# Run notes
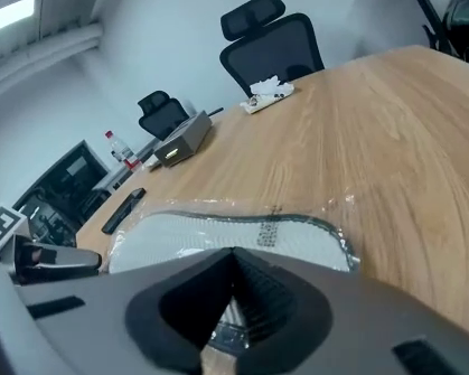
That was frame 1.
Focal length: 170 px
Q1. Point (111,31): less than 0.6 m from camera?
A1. No.

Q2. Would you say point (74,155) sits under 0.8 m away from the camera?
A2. No.

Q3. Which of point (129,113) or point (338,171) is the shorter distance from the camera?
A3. point (338,171)

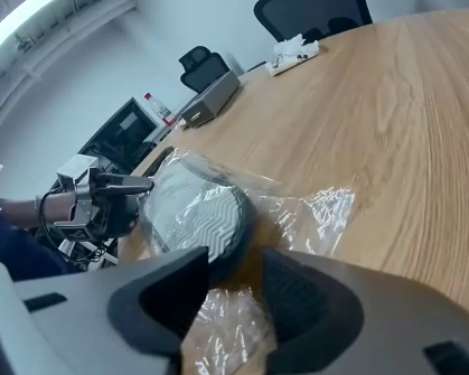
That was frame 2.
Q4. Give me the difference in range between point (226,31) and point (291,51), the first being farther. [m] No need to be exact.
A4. 0.9

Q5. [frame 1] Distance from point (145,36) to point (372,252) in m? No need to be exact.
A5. 2.2

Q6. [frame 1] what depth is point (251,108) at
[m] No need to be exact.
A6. 0.5

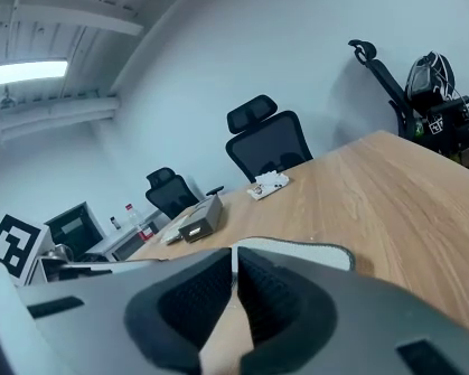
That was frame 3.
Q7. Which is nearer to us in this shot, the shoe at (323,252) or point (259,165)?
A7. shoe at (323,252)

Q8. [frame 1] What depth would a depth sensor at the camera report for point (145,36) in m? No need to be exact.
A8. 1.3

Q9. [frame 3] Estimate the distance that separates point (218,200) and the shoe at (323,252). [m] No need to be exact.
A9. 0.6

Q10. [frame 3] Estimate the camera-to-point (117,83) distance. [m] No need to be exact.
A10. 1.8

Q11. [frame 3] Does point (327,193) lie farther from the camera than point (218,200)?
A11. No.

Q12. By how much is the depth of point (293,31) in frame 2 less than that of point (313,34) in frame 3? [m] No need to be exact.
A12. 0.4

